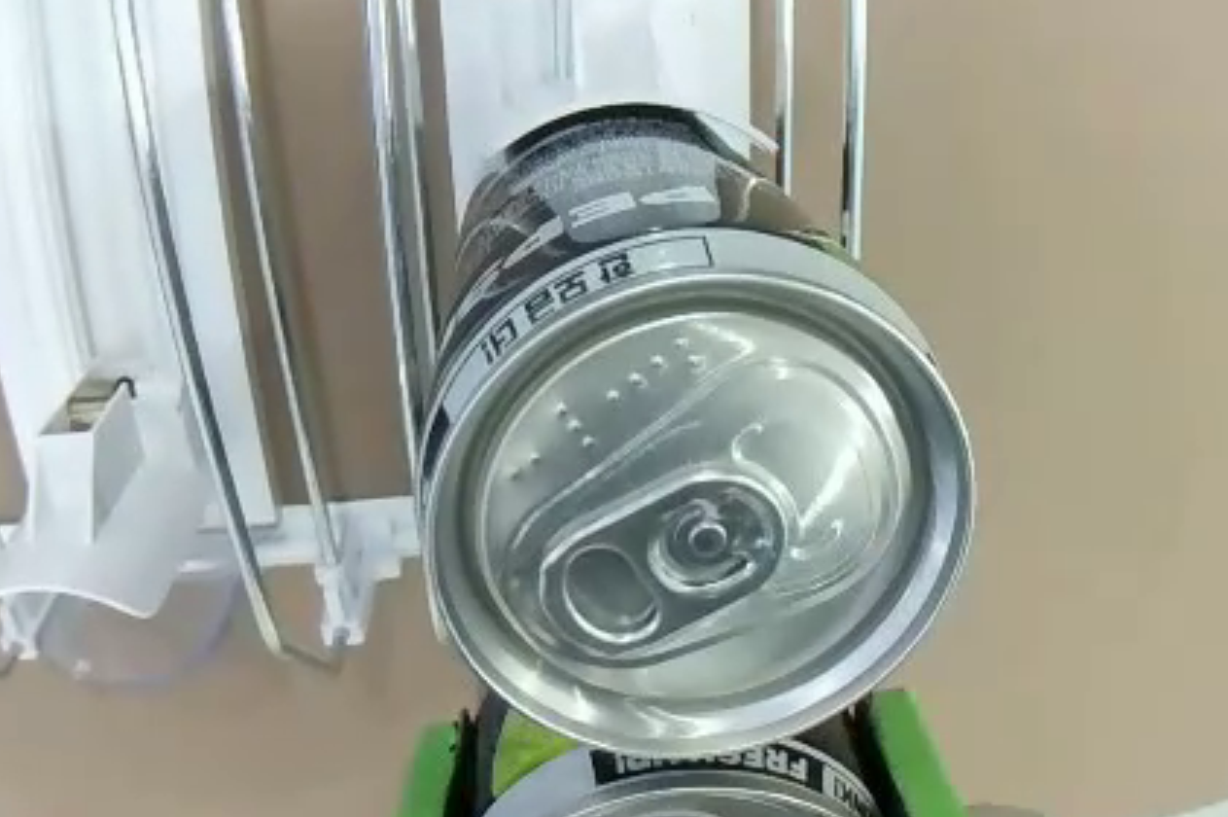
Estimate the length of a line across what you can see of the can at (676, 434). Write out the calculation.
Real size ≈ 5.4 cm
Edges: (435, 390), (972, 490)
Apparent size = sqrt((972 - 435)^2 + (490 - 390)^2) = 546 px
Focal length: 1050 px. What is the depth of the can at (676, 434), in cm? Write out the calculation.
Depth = focal length * real size / apparent size = 1050 * 5.4 / 546 = 10.4 cm
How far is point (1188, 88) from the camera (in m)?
0.233
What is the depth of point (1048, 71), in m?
0.228
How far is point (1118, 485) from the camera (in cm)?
28.5
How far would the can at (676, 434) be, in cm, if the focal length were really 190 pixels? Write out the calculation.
Depth = focal length * real size / apparent size = 190 * 5.4 / 546 = 1.9 cm
